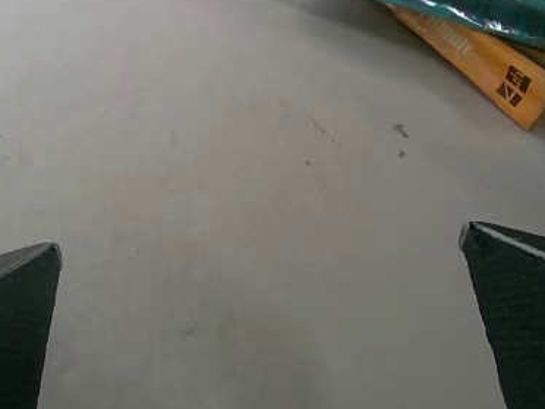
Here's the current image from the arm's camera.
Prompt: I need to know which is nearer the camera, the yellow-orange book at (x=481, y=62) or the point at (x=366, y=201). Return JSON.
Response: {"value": "point at (x=366, y=201)"}

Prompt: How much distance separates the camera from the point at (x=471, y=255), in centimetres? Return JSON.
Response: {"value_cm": 10.5}

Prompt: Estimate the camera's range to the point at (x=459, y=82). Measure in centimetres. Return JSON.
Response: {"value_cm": 27.5}

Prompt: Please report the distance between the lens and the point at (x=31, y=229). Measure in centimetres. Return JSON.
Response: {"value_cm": 16.1}

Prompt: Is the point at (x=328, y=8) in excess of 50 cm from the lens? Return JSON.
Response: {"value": false}

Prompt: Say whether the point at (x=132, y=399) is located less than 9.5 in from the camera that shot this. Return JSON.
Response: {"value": true}

